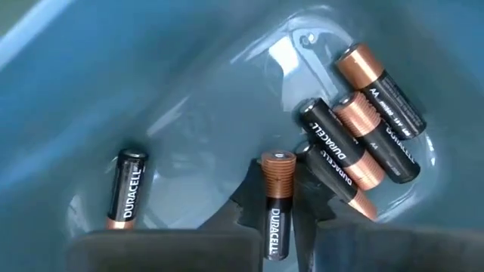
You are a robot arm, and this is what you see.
**Would pushing the dark Duracell battery at <361, 69> to the right, as seen from the camera, move it toward the copper-topped battery at <277, 159>?**
No

**If the wrist camera were aimed at the dark Duracell battery at <361, 69>, which way should it pan to aim at the copper-topped battery at <277, 159>, right or left?**
Left

**Which of the dark Duracell battery at <361, 69> or the copper-topped battery at <277, 159> has the larger y coordinate if y increases upward in the image?**
The dark Duracell battery

